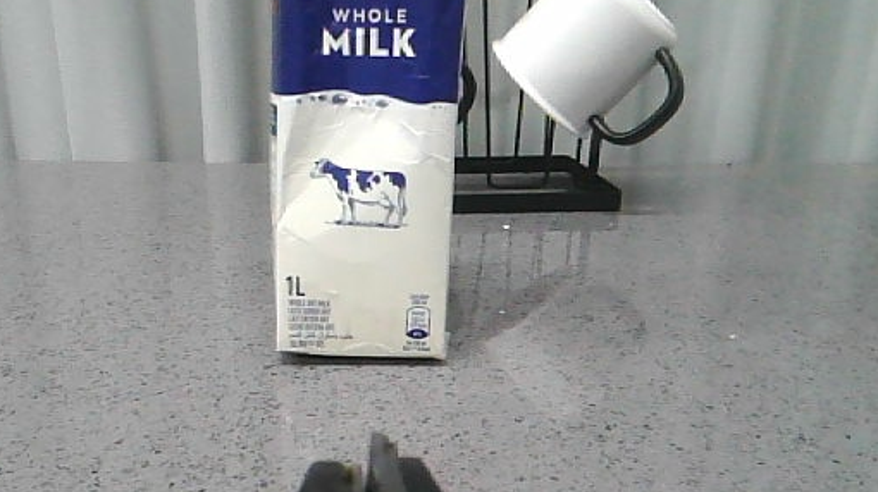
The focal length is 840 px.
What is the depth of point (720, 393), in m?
0.342
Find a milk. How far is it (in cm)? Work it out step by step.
Location: (365, 152)
Endpoints: (271, 151), (453, 153)
Size in the image = sqrt((453 - 271)^2 + (153 - 151)^2) = 182 px
Actual size: about 7.2 cm
Depth = focal length * actual size / size in the image = 840 * 7.2 / 182 = 33.2 cm
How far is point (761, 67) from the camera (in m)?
0.730
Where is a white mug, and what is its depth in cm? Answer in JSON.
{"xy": [586, 47], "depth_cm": 52.8}
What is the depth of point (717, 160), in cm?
76.1
